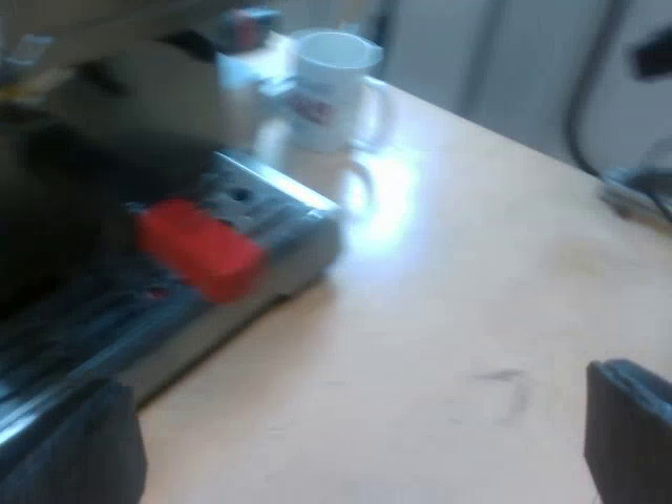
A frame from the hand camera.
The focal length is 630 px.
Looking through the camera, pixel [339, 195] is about 0.593 m away.
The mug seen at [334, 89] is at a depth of 0.602 m.
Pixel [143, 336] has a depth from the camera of 0.371 m.
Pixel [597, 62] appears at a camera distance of 1.070 m.
